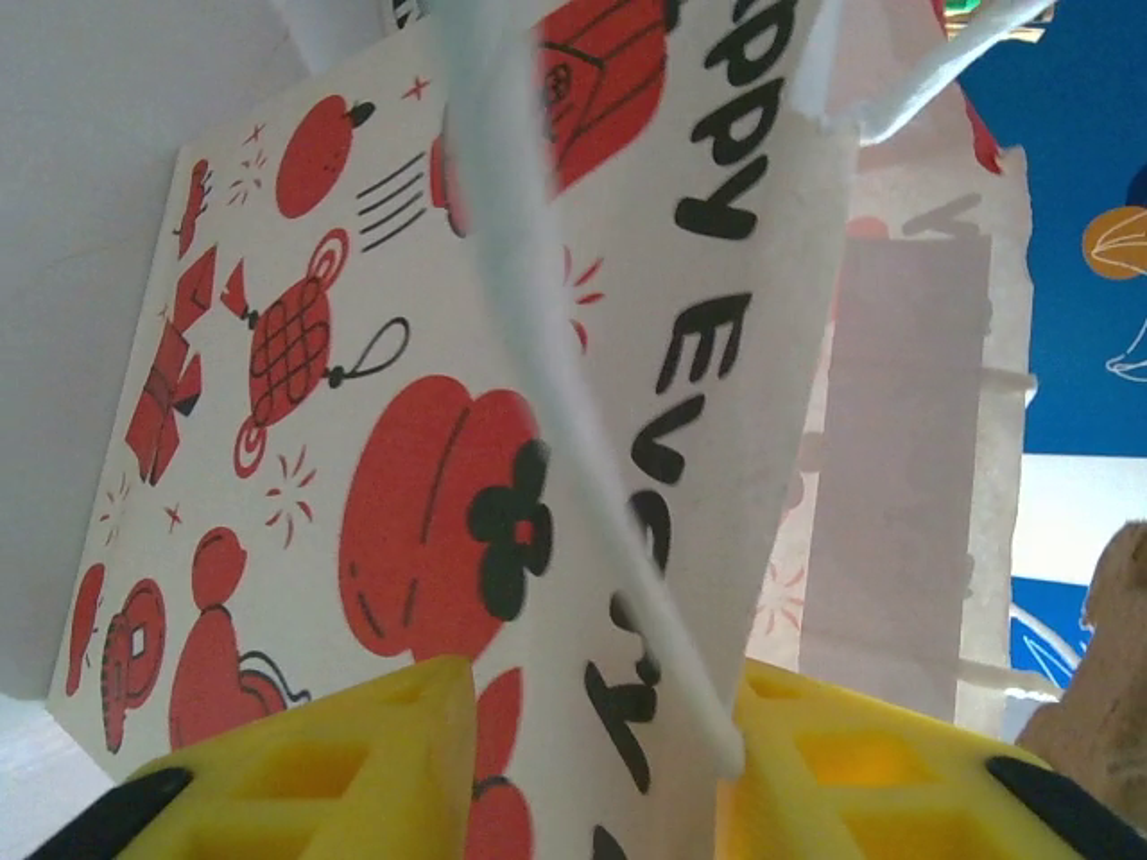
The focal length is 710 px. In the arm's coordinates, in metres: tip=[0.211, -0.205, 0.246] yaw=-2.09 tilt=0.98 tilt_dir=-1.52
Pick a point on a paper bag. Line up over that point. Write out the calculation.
Paper bag: pixel (332, 506)
Spot straight below the gripper: (510, 670)
Error right in the picture ≈ 0.008 m, ignoring height (the point only appears left of the landing spot because of the viewpoint)
Error up in the picture ≈ 0.021 m
Picture right, in the arm's axes = (cos(yaw), sin(yaw)) = (cos(-2.09), sin(-2.09)) = (-0.496, -0.868)
Picture up, in the arm's axes = (-sin(yaw), cos(yaw)) = (0.868, -0.496)
Move = error right · picture right + error up · picture up = 0.008 · (-0.496, -0.868) + 0.021 · (0.868, -0.496) = (0.014, -0.017) m
Target = tip + move = (0.211, -0.205) + (0.014, -0.017) = (0.225, -0.222) m
Distance to move = √(0.014² + (-0.017)²) = 0.022 m
Lined up already (within 0.02 m)? 0.022 ≥ 0.02, so no
